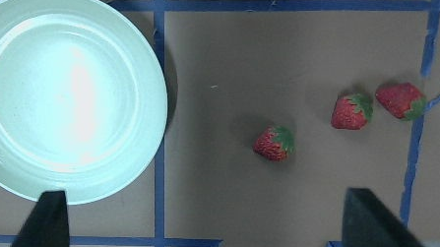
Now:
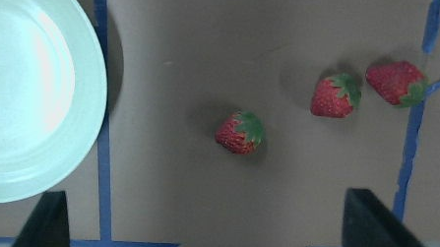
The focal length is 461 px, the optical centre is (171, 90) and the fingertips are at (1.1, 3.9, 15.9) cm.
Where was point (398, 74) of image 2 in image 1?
[402, 93]
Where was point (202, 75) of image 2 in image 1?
[241, 96]
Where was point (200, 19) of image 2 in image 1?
[239, 50]
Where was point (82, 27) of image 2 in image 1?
[146, 57]
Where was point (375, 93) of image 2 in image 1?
[384, 109]
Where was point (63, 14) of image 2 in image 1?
[130, 47]
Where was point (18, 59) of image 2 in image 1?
[90, 84]
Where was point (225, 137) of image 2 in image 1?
[263, 146]
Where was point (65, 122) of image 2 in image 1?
[129, 136]
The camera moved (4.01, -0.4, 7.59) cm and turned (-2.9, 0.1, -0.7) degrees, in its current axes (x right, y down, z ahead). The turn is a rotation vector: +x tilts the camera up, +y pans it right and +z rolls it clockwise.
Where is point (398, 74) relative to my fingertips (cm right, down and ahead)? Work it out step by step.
Same point in image 1: (402, 93)
Lens distortion: small
Corrected for the turn = (402, 93) rotated by (2.9, -0.1, 0.7) degrees = (401, 72)
Shift in x = 401 - 398 = 3 px, too small to triangulate
Depth by eye ≈ 31.2 cm
Right of the camera = (x - centre x) × depth / focal length = (398 - 171) × 31.2 / 461 = 15.4 cm
Down from the camera = (y - centre y) × depth / focal length = (74 - 90) × 31.2 / 461 = -1.1 cm
From the fingertips = (right, down, depth) - fingertips = (15.4, -1.1, 31.2) - (1.1, 3.9, 15.9) = (14.3, -5.0, 15.3) cm
If I closed now, would that point be between the fingertips? no
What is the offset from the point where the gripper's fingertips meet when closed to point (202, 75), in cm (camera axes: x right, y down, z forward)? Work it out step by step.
Same point in image 1: (241, 96)
Lens distortion: small
Corrected for the turn = (241, 96) rotated by (2.9, -0.1, 0.7) degrees = (240, 74)
Shift in x = 240 - 202 = 38 px
Pixels from centre = 240 - 171 = 69 px
Depth = (focal length × move right - pixels from centre × move ahead) / shift = (461 × 4.01 - 69 × 7.59) / 38 = (1848.61 - 523.71) / 38 = 1324.9 / 38 = 34.9 cm
Right of the camera = (x - centre x) × depth / focal length = (202 - 171) × 34.9 / 461 = 2.3 cm
Down from the camera = (y - centre y) × depth / focal length = (75 - 90) × 34.9 / 461 = -1.1 cm
From the fingertips = (right, down, depth) - fingertips = (2.3, -1.1, 34.9) - (1.1, 3.9, 15.9) = (1.2, -5.0, 19.0) cm
If I closed now, would that point be between the fingertips? no
